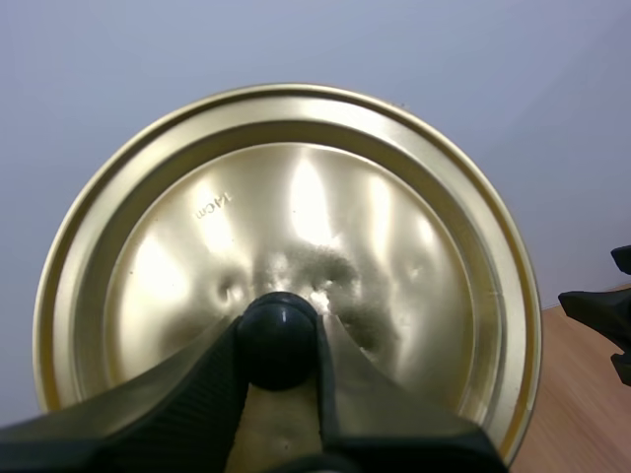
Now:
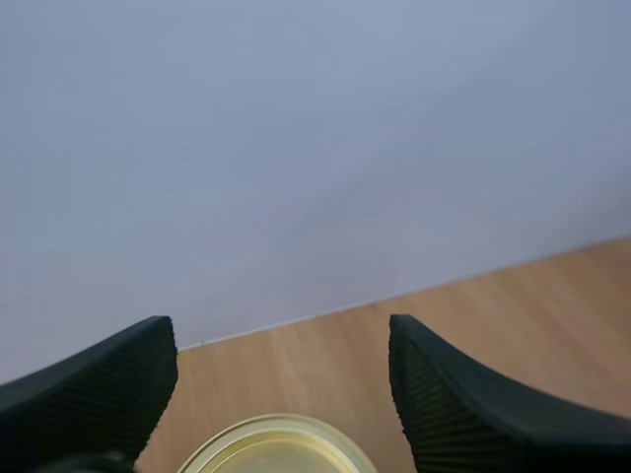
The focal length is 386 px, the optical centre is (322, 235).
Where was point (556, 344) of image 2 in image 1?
[598, 374]
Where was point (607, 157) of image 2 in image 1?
[615, 208]
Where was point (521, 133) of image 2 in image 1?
[524, 202]
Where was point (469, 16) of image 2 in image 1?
[457, 139]
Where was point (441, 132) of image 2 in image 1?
hidden
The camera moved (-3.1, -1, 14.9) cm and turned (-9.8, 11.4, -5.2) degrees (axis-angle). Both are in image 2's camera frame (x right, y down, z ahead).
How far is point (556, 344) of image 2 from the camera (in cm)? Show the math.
Match in image 1: (598, 374)
Lens distortion: small
With the camera's turn undone = (598, 374) rotated by (9.8, -11.4, 5.2) degrees = (477, 310)
Parallax in x = 477 - 556 = -79 px
Pixels from centre = 477 - 322 = 155 px
Depth = (focal length × move right - pixels from centre × move ahead) / parallax = (386 × (-3.1) - 155 × 14.9) / (-79) = (-1196.6 - 2309.5) / (-79) = -3506.1 / (-79) = 44.4 cm
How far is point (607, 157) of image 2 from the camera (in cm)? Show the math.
Match in image 1: (615, 208)
Lens distortion: small
With the camera's turn undone = (615, 208) rotated by (9.8, -11.4, 5.2) degrees = (517, 168)
Parallax in x = 517 - 607 = -90 px
Pixels from centre = 517 - 322 = 195 px
Depth = (focal length × move right - pixels from centre × move ahead) / parallax = (386 × (-3.1) - 195 × 14.9) / (-90) = (-1196.6 - 2905.5) / (-90) = -4102.1 / (-90) = 45.6 cm
